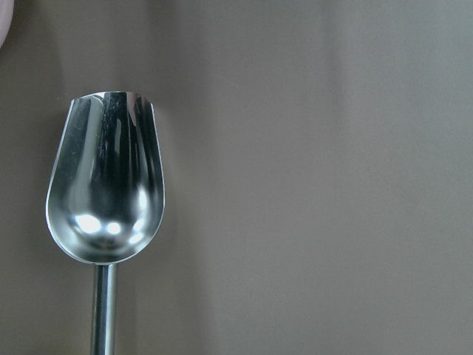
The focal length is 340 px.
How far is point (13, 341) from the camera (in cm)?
33.7
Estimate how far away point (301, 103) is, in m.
0.307
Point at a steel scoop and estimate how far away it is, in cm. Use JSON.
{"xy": [103, 192], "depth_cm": 28.8}
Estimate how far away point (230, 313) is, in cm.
32.8
